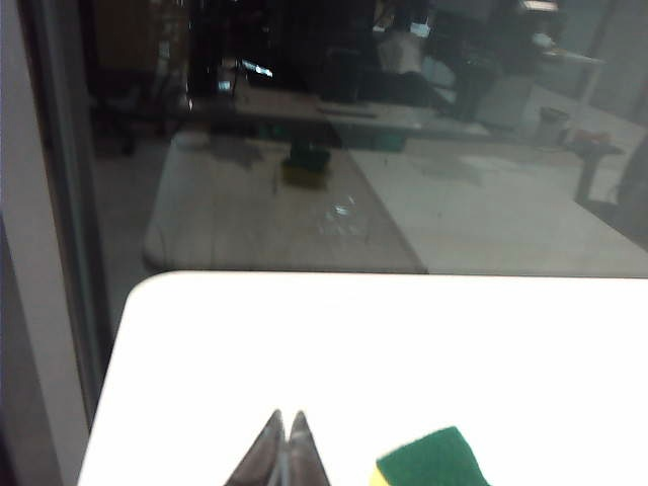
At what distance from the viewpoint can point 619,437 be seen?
0.366 meters

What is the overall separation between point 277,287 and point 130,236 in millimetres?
150

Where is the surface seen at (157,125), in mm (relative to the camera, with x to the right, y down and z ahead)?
(-149, -101, 393)

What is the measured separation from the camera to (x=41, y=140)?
32.8 cm

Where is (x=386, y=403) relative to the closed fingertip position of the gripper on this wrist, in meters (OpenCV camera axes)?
(0.051, 0.086, 0.264)

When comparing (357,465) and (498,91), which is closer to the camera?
(357,465)

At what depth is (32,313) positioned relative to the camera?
15.51 inches

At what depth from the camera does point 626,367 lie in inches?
17.60

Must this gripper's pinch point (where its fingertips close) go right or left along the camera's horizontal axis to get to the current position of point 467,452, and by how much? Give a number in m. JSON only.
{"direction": "right", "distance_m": 0.097}

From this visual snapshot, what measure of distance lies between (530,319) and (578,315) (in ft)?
0.221

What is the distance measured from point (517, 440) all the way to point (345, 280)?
0.223 meters

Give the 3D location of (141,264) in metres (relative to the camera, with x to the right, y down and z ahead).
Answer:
(-0.192, 0.021, 0.462)

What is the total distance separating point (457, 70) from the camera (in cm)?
41.7

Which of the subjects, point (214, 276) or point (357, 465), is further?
point (214, 276)

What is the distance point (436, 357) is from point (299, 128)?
24.2 cm

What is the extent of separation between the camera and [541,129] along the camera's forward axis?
0.470 meters

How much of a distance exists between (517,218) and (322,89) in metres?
0.276

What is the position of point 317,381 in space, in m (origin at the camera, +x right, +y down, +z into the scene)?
(-0.012, 0.110, 0.368)

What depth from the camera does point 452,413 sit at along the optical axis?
361mm

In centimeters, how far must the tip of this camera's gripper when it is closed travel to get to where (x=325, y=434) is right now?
25.0

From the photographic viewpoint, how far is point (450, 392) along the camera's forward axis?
0.379 m

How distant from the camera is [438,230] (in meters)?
0.515

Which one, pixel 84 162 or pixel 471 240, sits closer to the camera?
pixel 84 162

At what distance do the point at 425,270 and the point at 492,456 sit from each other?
24.5cm

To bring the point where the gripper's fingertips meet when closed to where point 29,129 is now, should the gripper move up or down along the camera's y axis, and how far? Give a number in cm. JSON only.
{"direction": "up", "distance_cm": 11.8}
